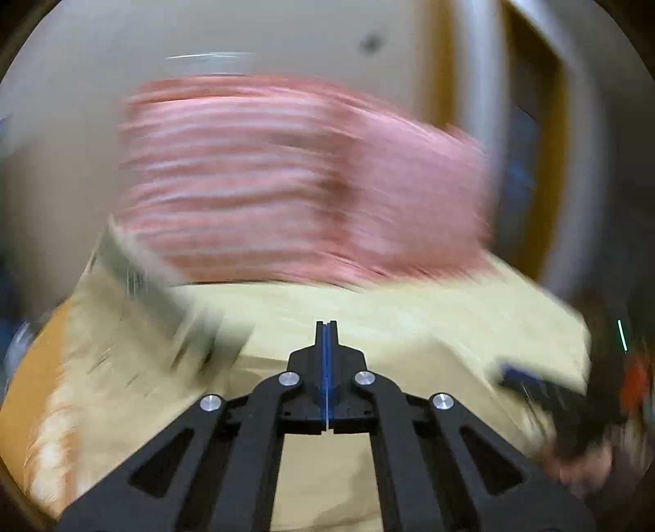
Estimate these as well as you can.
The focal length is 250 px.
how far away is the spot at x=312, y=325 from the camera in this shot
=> 36.3 cm
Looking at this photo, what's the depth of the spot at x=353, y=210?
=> 55.0 cm
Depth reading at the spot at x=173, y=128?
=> 37.1 cm
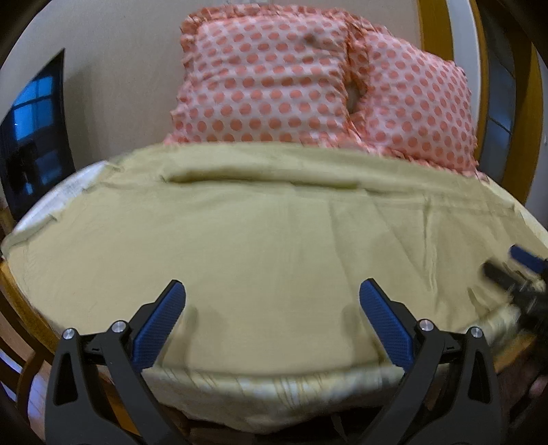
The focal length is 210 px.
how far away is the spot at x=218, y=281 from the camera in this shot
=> 14.1 cm
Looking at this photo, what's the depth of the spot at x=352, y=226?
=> 18.8 cm
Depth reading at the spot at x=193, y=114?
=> 43.9 cm
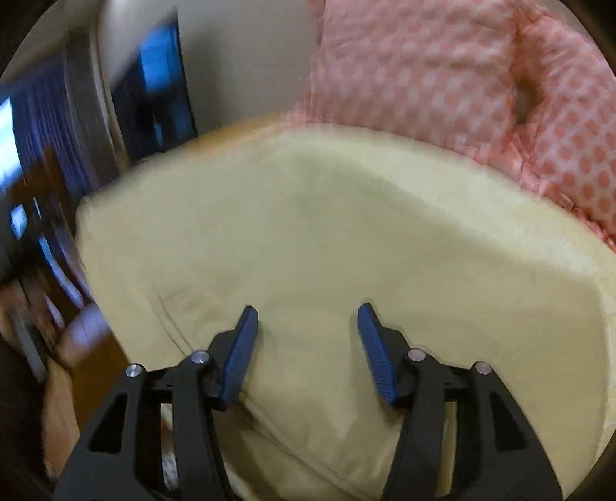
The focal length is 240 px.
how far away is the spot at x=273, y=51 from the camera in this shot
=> 51.5 cm
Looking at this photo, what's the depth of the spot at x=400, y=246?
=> 16.1 cm
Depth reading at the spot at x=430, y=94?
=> 28.8 cm
